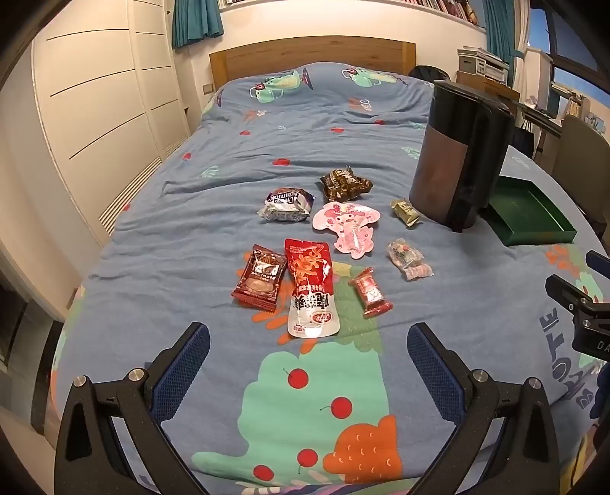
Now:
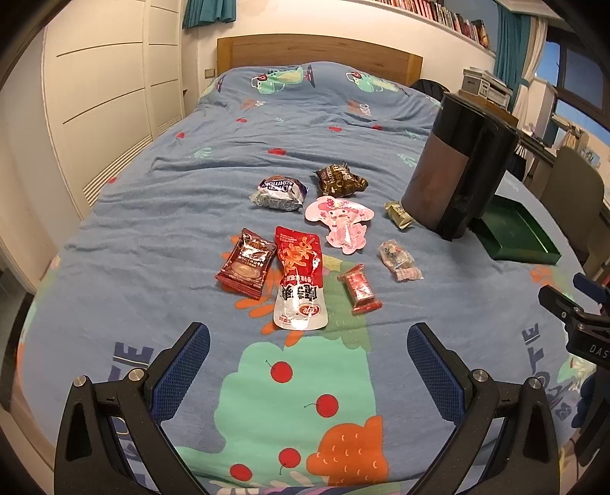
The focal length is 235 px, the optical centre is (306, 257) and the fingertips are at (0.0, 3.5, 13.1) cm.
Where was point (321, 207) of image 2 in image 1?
[327, 214]
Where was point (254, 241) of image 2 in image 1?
[265, 255]
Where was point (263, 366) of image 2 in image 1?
[281, 374]
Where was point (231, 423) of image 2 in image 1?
[253, 429]
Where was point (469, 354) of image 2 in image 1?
[482, 349]
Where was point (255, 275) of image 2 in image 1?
[269, 288]
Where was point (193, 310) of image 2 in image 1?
[214, 327]
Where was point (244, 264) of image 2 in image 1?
[257, 279]
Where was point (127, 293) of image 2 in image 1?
[153, 317]
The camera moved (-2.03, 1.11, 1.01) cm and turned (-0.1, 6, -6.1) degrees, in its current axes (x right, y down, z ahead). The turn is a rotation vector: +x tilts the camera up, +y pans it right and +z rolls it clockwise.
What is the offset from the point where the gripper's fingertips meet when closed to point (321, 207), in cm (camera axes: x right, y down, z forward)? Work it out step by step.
Same point in image 1: (327, 214)
Lens distortion: small
Without the rotation = (327, 214) rotated by (0.1, -6, 6.1) degrees = (307, 215)
Shift in x = 307 - 321 = -14 px
Pixels from centre = 307 - 306 = 1 px
Depth = (focal length * move right - pixels from centre * move ahead) / shift = (235 * (-2.03) - 1 * 1.01) / (-14) = (-477.05 - 1.01) / (-14) = -478.06 / (-14) = 34.1 cm
Right of the camera = (x - centre x) * depth / focal length = (321 - 306) * 34.1 / 235 = 2.2 cm
Down from the camera = (y - centre y) * depth / focal length = (207 - 257) * 34.1 / 235 = -7.3 cm
From the fingertips = (right, down, depth) - fingertips = (2.2, -7.3, 34.1) - (0.0, 3.5, 13.1) = (2.2, -10.8, 21.0) cm
Would closing now pinch that exact spot? no
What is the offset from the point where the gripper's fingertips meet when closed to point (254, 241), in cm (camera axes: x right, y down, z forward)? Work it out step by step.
Same point in image 1: (265, 255)
Lens distortion: small
Without the rotation = (265, 255) rotated by (0.1, -6, 6.1) degrees = (240, 249)
Shift in x = 240 - 254 = -14 px
Pixels from centre = 240 - 306 = -66 px
Depth = (focal length * move right - pixels from centre * move ahead) / shift = (235 * (-2.03) - (-66) * 1.01) / (-14) = (-477.05 - (-66.66)) / (-14) = -410.39 / (-14) = 29.3 cm
Right of the camera = (x - centre x) * depth / focal length = (254 - 306) * 29.3 / 235 = -6.5 cm
Down from the camera = (y - centre y) * depth / focal length = (241 - 257) * 29.3 / 235 = -2.0 cm
From the fingertips = (right, down, depth) - fingertips = (-6.5, -2.0, 29.3) - (0.0, 3.5, 13.1) = (-6.5, -5.5, 16.2) cm
Would closing now pinch that exact spot? no
